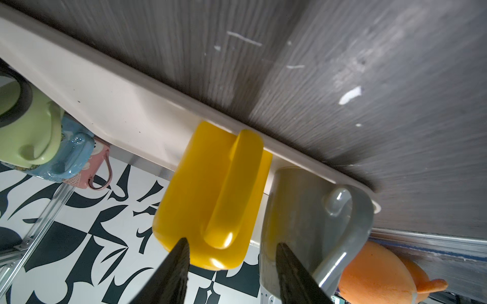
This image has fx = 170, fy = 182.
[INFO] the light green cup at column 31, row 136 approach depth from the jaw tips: 170 millimetres
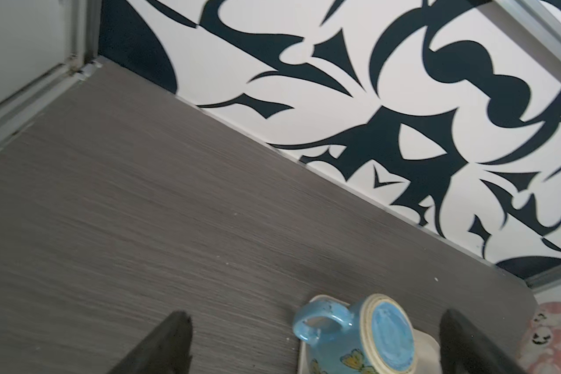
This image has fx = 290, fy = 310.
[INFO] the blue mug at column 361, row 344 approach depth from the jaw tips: 135 millimetres
